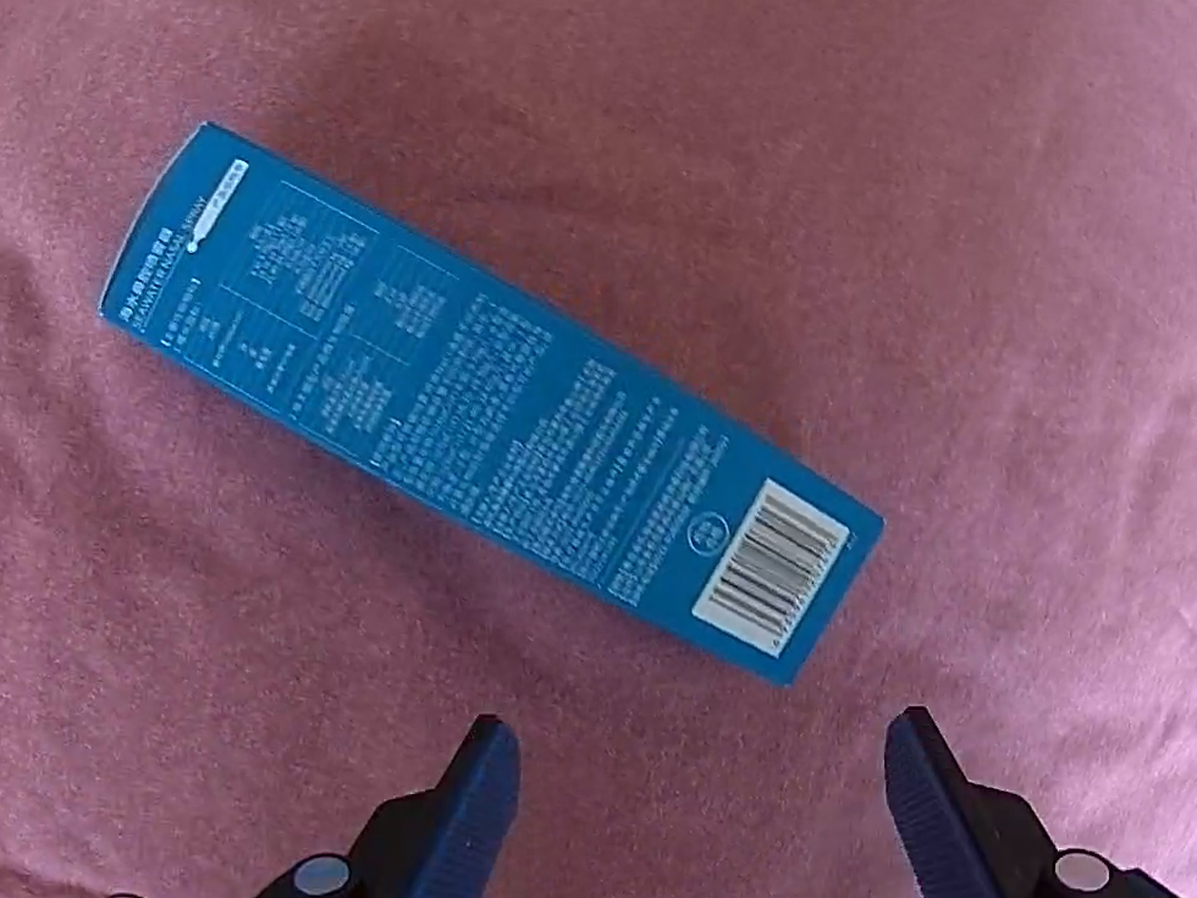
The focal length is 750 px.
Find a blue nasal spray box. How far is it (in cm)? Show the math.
Pixel: (539, 481)
Edges: (433, 508), (548, 306)
Size in pixels = sqrt((548 - 433)^2 + (508 - 306)^2) = 232 px
True size ≈ 4.4 cm
Depth = focal length * true size / size in pixels = 750 * 4.4 / 232 = 14.2 cm
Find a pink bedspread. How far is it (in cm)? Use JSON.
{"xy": [939, 91], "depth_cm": 20.8}
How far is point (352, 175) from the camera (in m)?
0.156
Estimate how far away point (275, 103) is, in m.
0.146
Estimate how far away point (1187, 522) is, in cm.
27.5
